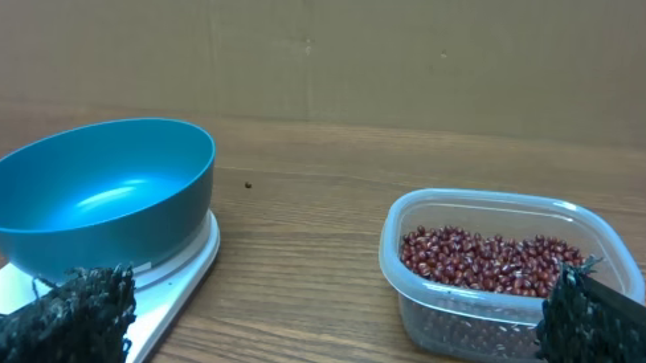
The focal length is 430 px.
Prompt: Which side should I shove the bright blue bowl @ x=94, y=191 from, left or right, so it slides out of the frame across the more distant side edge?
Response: Left

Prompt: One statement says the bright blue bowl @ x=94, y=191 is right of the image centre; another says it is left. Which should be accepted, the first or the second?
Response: The second

